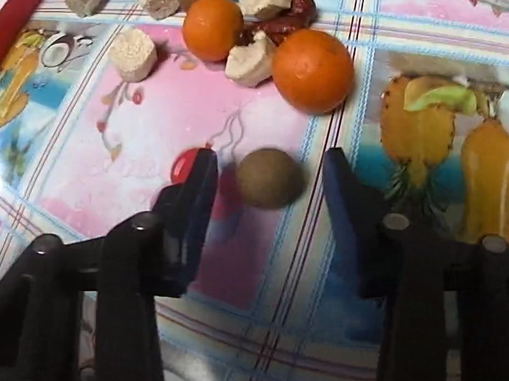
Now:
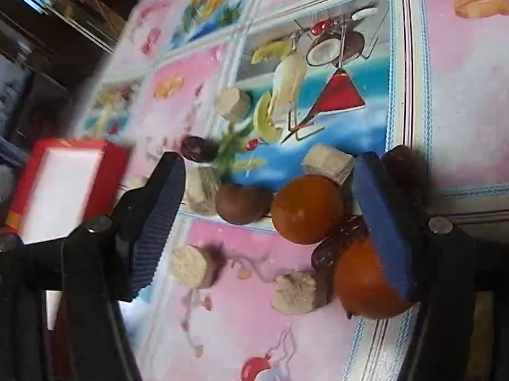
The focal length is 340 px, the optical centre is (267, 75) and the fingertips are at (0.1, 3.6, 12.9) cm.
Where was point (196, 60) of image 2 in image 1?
out of view
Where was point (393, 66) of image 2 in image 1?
out of view
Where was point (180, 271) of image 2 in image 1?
[120, 54]
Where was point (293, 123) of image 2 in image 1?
out of view
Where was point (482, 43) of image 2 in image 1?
out of view
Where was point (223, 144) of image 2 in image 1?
out of view
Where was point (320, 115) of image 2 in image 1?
out of view
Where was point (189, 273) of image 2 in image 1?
[131, 56]
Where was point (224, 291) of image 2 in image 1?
[162, 82]
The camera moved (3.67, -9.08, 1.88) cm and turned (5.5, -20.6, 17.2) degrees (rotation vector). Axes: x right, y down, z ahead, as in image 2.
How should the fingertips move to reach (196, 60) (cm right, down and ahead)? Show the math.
In image 1: out of view, so can't triangulate
Depth: about 31.5 cm
Right of the camera = (x - centre x) * depth / focal length = (196 - 267) * 31.5 / 340 = -6.6 cm
Down from the camera = (y - centre y) * depth / focal length = (60 - 75) * 31.5 / 340 = -1.4 cm
Offset = (right, down, depth) - fingertips = (-6.6, -1.4, 31.5) - (0.1, 3.6, 12.9) = (-6.7, -5.0, 18.6) cm
Would closing now pinch that exact spot? no
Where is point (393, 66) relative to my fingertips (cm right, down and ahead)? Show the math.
In image 1: out of view, so can't triangulate
Depth: about 17.0 cm
Right of the camera: about 6.7 cm
Down from the camera: about -0.5 cm
Offset = (right, down, depth) - fingertips = (6.7, -0.5, 17.0) - (0.1, 3.6, 12.9) = (6.6, -4.1, 4.1) cm
Would closing now pinch that exact spot? no
